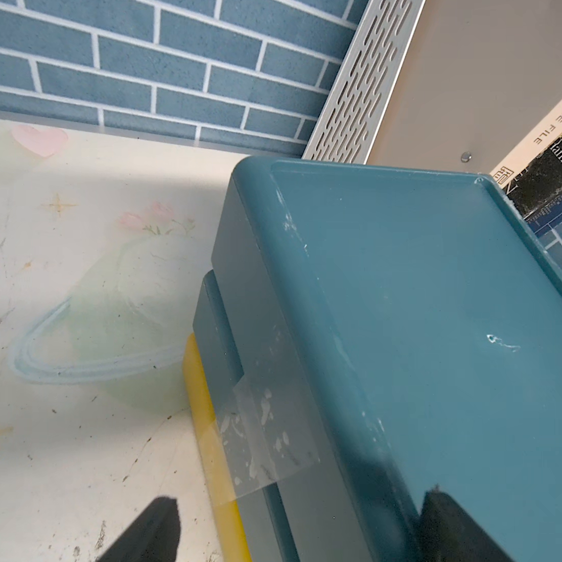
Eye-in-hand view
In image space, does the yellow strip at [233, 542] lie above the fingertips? No.
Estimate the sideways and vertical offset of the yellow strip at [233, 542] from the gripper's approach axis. Move 45 mm left and 157 mm down.
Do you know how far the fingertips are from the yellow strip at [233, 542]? 182 mm in a straight line.
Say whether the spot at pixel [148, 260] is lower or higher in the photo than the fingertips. In the photo, the spot at pixel [148, 260] appears higher than the fingertips.
